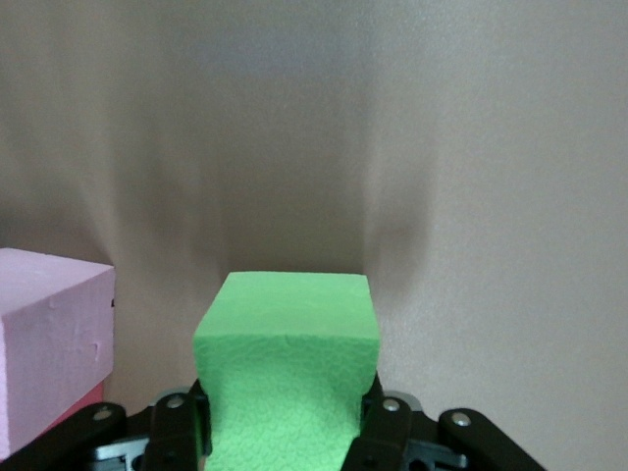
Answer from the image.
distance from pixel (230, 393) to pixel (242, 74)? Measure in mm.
128 millimeters

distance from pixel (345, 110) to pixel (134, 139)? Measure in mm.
97 millimeters

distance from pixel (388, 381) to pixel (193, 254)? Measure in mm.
114 millimeters

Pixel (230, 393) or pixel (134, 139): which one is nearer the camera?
pixel (230, 393)

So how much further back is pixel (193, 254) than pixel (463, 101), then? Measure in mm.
25 millimeters

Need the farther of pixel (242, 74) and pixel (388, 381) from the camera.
pixel (388, 381)

